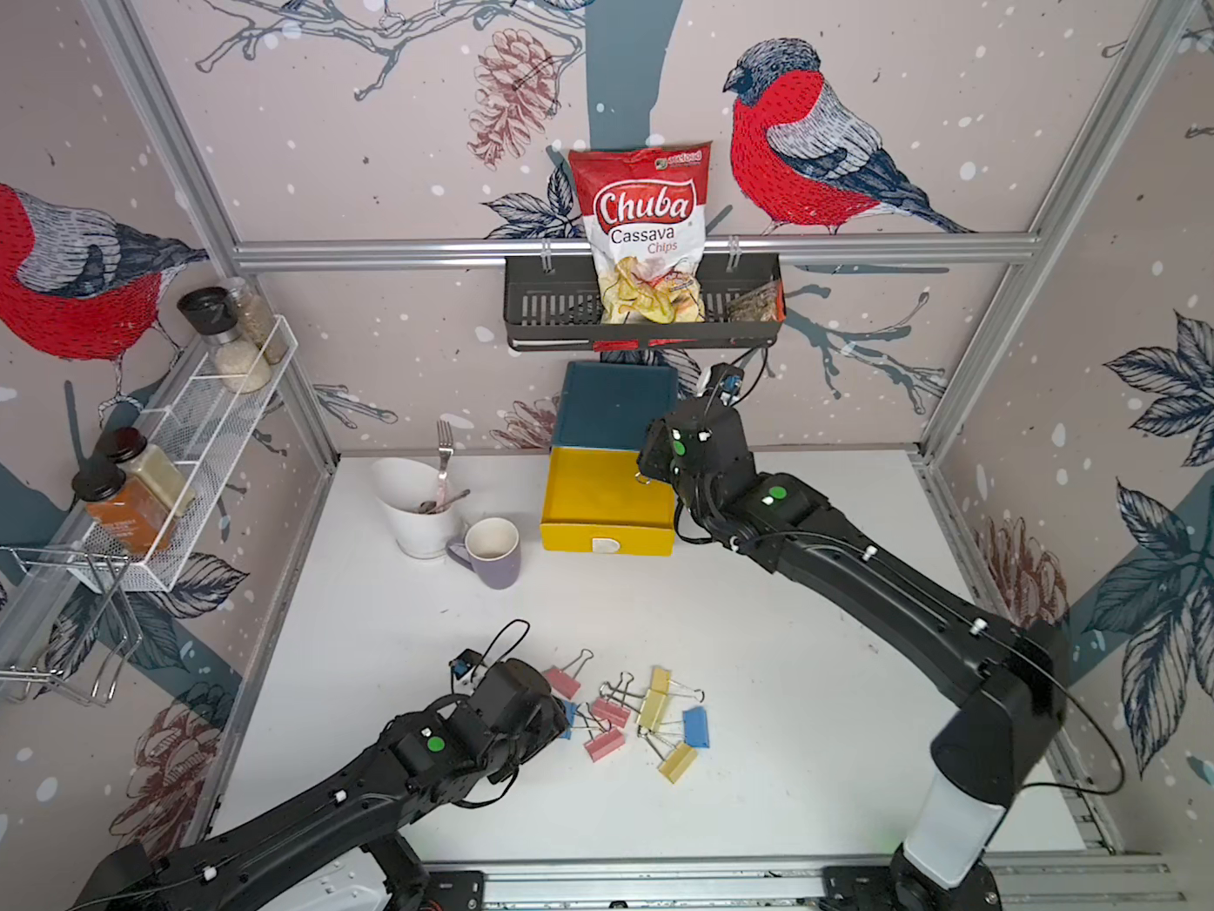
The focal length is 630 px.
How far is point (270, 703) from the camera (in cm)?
92.6
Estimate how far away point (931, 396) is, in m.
1.21
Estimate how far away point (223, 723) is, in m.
0.94
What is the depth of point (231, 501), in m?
0.98
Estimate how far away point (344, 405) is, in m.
1.20
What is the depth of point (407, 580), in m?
1.05
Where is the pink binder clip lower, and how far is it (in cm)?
(597, 746), 85.8 cm
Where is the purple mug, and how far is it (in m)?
(492, 545), 1.015 m
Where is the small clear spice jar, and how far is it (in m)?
(258, 326), 0.869 m
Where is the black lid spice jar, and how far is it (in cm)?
(240, 365), 84.2 cm
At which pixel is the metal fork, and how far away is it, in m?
(445, 433), 1.040 m
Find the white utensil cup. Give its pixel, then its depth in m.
(407, 490), 1.053 m
